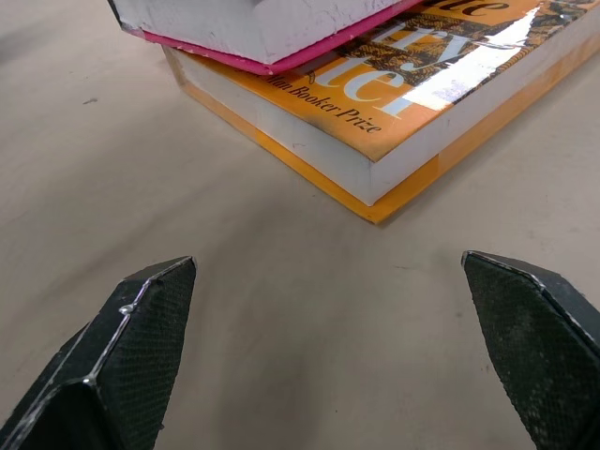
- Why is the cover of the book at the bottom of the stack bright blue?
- It's orange, not blue.
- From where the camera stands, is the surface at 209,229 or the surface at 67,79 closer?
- Looking at the surface at 209,229 and the surface at 67,79, the camera sits closer to the surface at 209,229.
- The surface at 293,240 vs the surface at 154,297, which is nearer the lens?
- Between the surface at 293,240 and the surface at 154,297, the one that comes first in depth is the surface at 154,297.
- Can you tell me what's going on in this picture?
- Two stacked books lie on a plain, light-coloured surface, with the two dark jaws of a gripper in the foreground.
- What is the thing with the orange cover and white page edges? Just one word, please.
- Book
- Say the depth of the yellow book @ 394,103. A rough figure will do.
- The yellow book @ 394,103 appears at a camera distance of 0.12 m.
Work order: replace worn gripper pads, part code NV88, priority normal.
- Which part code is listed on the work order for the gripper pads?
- The part code listed is NV88.
